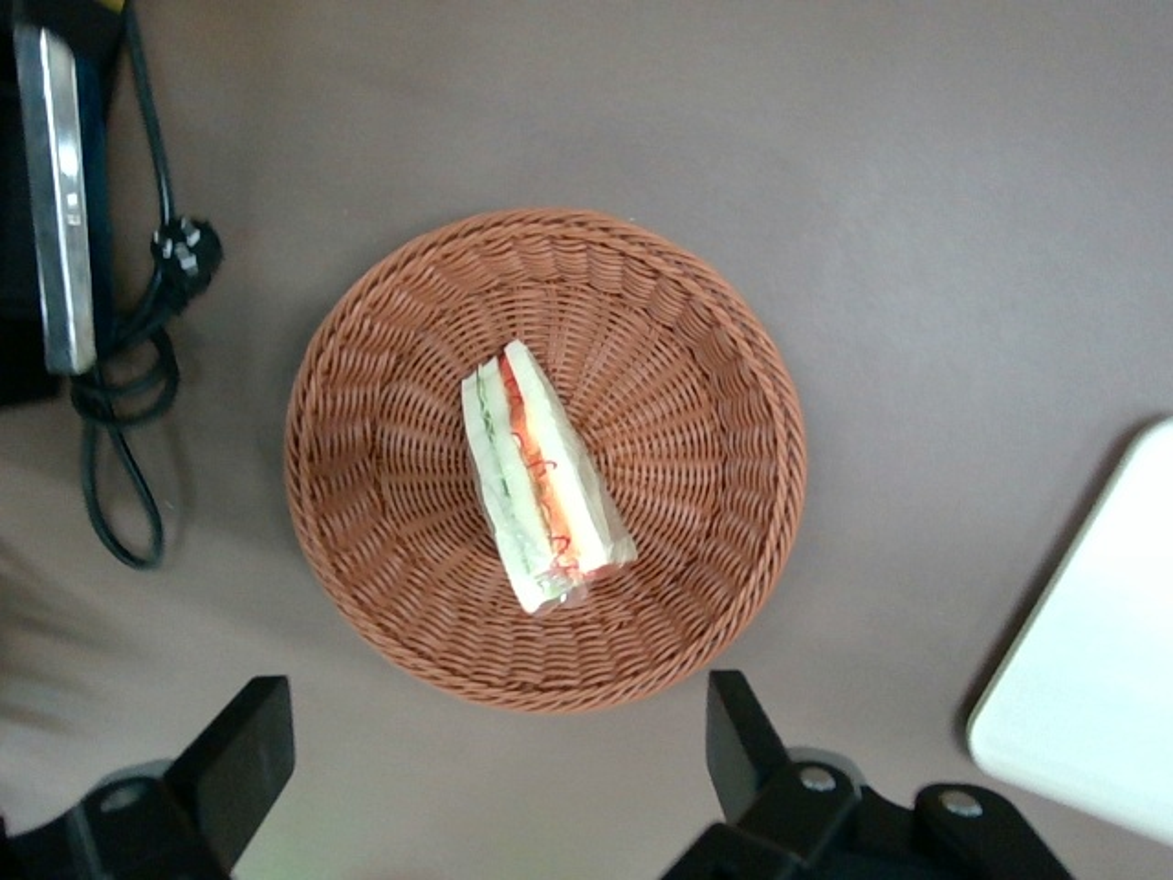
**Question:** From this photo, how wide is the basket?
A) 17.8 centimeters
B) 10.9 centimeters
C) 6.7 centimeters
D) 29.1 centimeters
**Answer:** D)

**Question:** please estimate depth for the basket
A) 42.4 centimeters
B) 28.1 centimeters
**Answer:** A)

